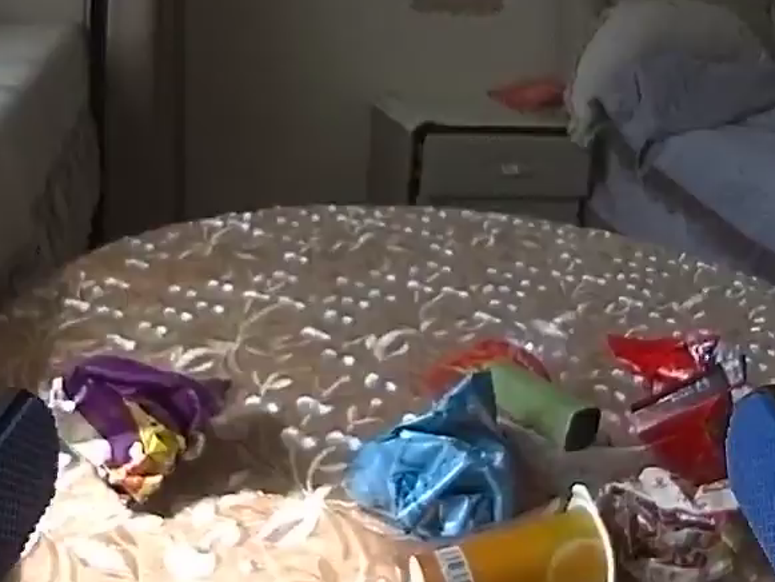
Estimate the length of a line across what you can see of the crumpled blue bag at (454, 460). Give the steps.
Physical size ≈ 9.1 cm
Edge pixels: (352, 500), (511, 438)
Apparent size = √((511 - 352)² + (500 - 438)²) = 171 px
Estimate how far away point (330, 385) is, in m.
0.56
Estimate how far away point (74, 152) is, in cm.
126.9
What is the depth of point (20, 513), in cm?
9.6
